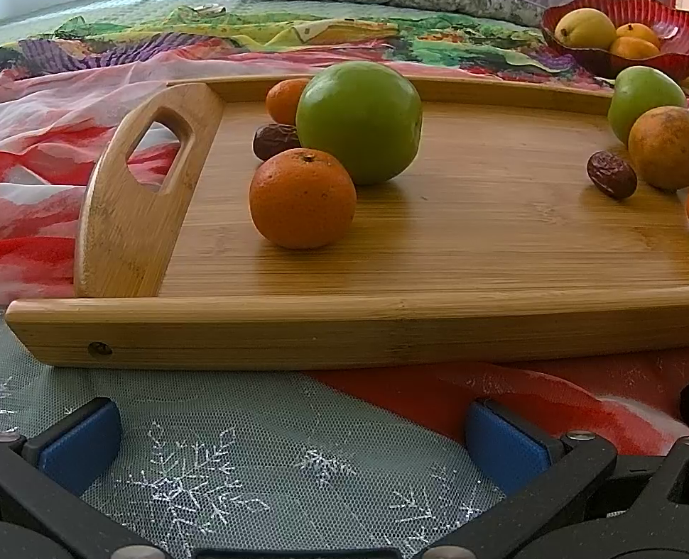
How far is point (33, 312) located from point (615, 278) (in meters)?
0.215

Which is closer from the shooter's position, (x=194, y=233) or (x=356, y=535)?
(x=356, y=535)

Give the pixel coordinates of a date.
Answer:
(275,141)

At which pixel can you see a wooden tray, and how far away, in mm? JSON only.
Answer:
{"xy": [442, 320], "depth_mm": 151}

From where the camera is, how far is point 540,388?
0.496 feet

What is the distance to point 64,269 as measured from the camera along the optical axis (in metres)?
0.190

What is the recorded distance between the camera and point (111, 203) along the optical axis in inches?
7.36

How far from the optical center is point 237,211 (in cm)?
22.8

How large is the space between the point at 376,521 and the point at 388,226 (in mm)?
129

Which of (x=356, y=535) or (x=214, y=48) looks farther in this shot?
(x=214, y=48)

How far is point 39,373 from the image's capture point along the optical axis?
153 mm

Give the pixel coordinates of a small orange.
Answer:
(287, 101)

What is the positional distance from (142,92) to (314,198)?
23.6 centimetres

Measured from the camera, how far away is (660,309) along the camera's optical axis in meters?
0.156

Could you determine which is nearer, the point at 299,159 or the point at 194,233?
the point at 299,159

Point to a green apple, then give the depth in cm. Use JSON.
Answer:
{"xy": [360, 122], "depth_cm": 21.9}

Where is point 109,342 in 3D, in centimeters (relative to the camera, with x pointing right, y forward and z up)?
(-7.0, 14.8, -1.9)

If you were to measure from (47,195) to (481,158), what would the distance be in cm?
22.6

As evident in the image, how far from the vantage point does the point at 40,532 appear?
0.063 metres

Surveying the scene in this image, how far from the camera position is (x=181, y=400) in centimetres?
14.9

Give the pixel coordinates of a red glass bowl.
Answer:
(683, 26)

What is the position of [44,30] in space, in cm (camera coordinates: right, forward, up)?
(-59.7, 86.1, 51.1)
